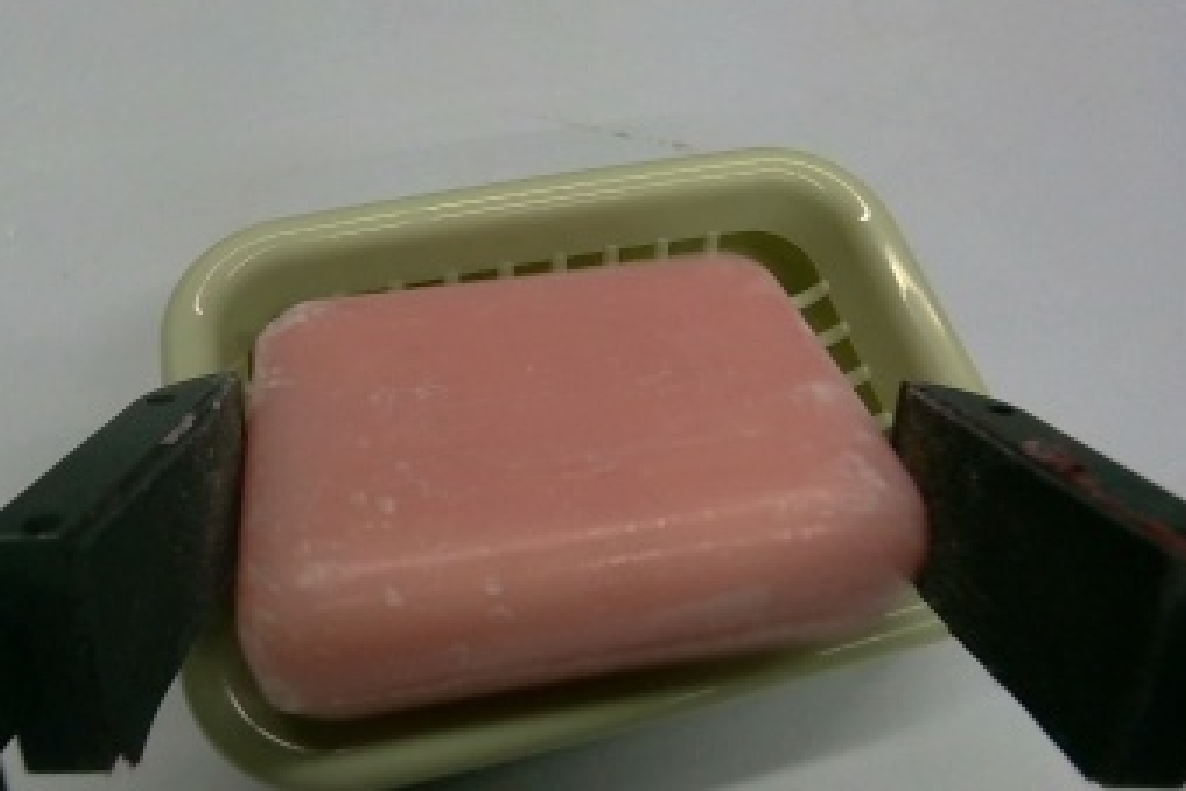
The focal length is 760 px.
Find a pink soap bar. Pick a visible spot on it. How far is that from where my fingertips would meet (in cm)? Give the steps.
Where the fingertips would meet: at (554, 421), depth ≈ 11.4 cm
Pink soap bar: at (697, 526), depth ≈ 7.9 cm
Forward = object depth − fingertip depth = 7.9 − 11.4 = -3.5 cm
Right of the fingertips ≈ 1.2 cm
Down from the fingertips ≈ 0.9 cm
Distance = √(forward² + right² + down²) = √((-3.5)² + 1.2² + 0.9²) = 3.8 cm
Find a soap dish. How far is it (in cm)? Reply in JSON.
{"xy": [771, 204], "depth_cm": 13.6}
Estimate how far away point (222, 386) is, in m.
0.088
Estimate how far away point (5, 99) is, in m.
0.173
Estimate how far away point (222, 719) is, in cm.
8.4
